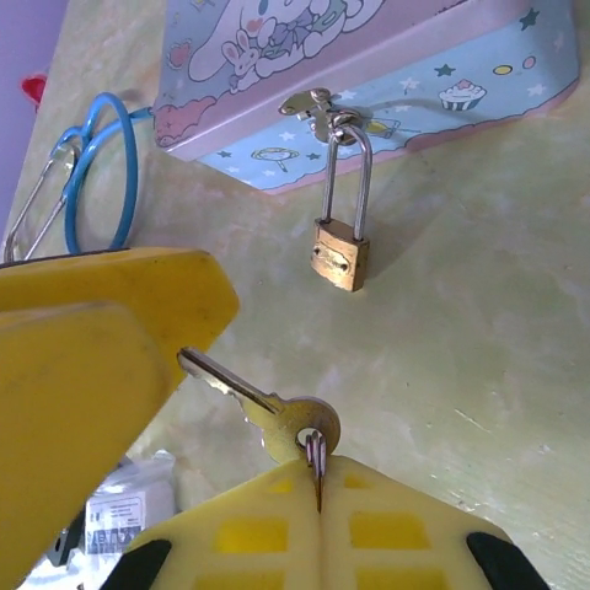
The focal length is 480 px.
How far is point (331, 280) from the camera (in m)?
0.231
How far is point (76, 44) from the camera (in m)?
0.525
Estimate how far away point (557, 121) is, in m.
0.186
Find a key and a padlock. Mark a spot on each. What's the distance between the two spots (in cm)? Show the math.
Key: at (283, 420), depth ≈ 10.5 cm
Padlock: at (339, 255), depth ≈ 22.0 cm
Gap in the image plane ≈ 5.0 cm
Depth gap = 22.0 - 10.5 = 11.5 cm
Straight-line distance = √(gap in the image plane² + depth gap²) = √(5.0² + 11.5²) = 12.5 cm
